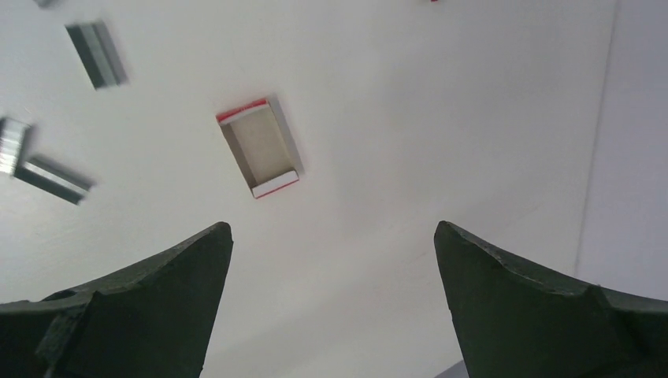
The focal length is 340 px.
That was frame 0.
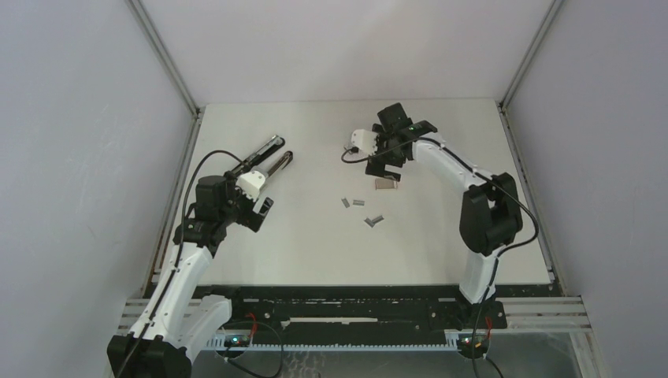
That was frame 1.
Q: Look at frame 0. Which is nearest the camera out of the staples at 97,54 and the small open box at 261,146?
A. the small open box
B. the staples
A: B
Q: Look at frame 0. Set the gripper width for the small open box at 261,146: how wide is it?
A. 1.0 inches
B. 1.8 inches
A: B
